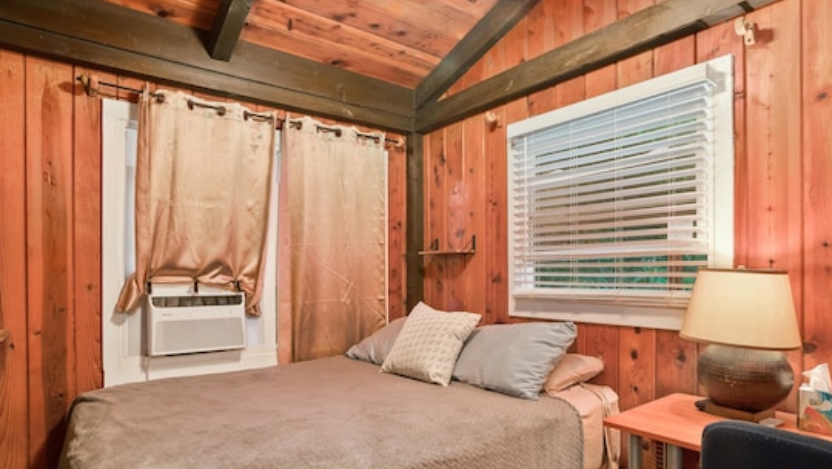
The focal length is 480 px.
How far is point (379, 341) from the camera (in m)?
2.771
